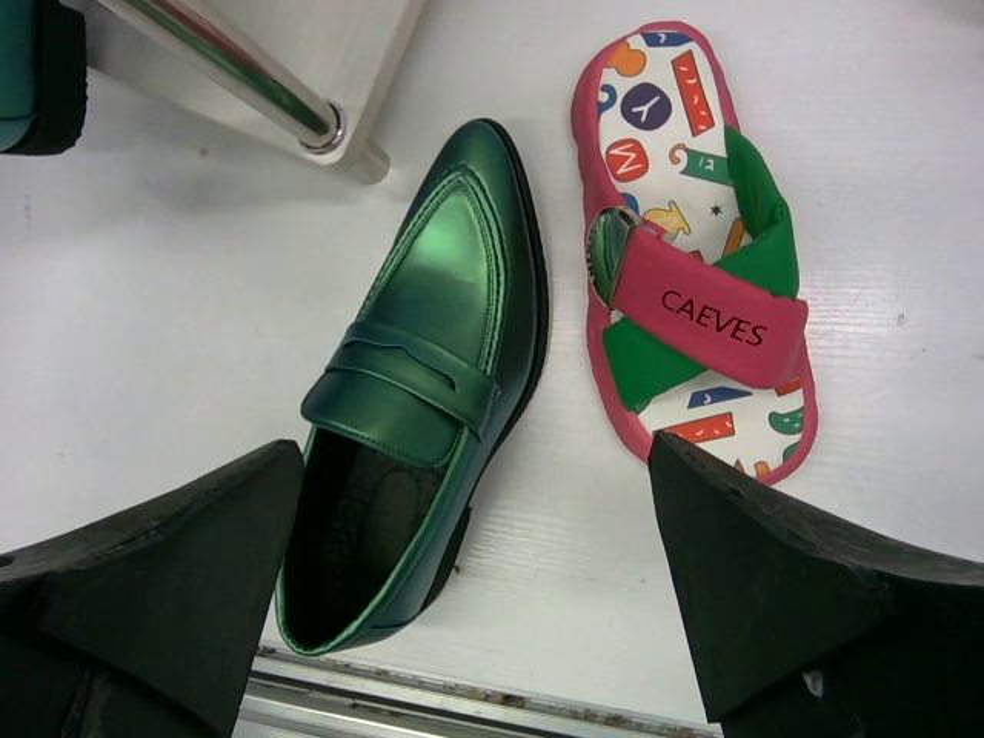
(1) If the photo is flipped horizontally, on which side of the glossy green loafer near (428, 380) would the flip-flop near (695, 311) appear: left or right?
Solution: left
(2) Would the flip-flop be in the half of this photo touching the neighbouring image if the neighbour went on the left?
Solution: no
